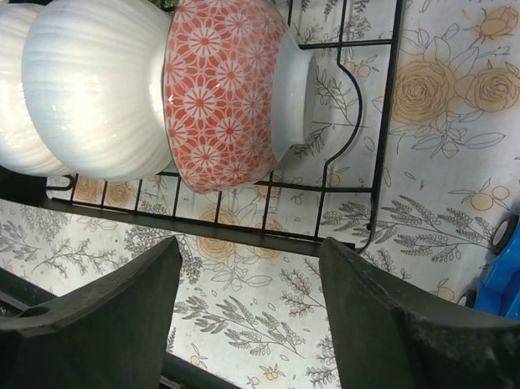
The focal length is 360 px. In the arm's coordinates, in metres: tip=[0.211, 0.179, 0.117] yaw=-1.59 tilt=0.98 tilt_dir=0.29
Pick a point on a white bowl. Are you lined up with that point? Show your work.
White bowl: pixel (95, 44)
Where the gripper would land if it went straight down: (316, 232)
Gap right in the image: about -0.080 m
Gap up in the image: about 0.096 m
Image right, in the arm's axes = (cos(yaw), sin(yaw)) = (cos(-1.59), sin(-1.59)) = (-0.019, -1.000)
Image up, in the arm's axes = (-sin(yaw), cos(yaw)) = (1.000, -0.019)
Move = gap right * image right + gap up * image up = -0.080 * (-0.019, -1.000) + 0.096 * (1.000, -0.019) = (0.098, 0.078) m
New position = tip + move = (0.211, 0.179) + (0.098, 0.078) = (0.309, 0.257) m
Distance to move = sqrt(0.098^2 + 0.078^2) = 0.125 m
Lined up (within 0.02 m)? 0.125 >= 0.02, so no
